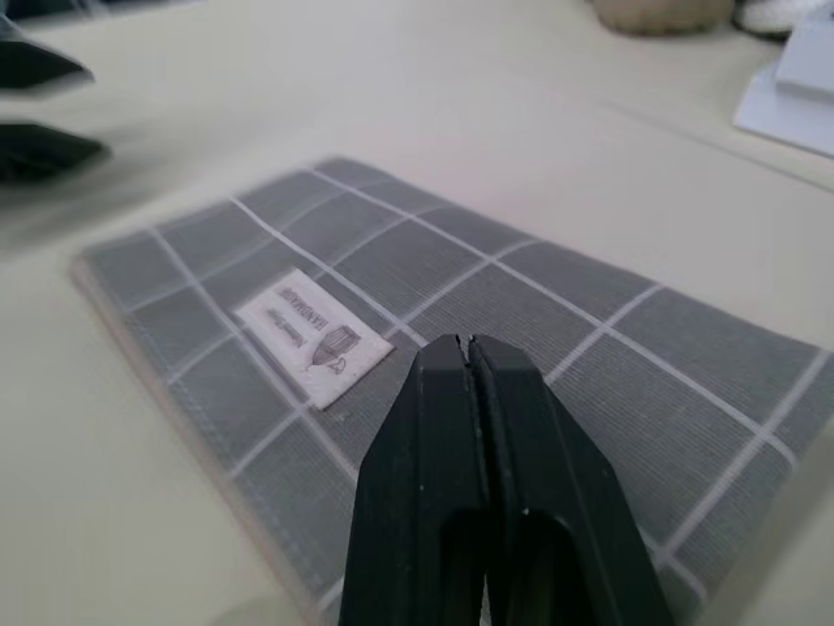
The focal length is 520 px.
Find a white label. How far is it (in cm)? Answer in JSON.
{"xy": [319, 342], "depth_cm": 13.7}
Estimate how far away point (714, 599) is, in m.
0.091
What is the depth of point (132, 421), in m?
0.139
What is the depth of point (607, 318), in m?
0.127
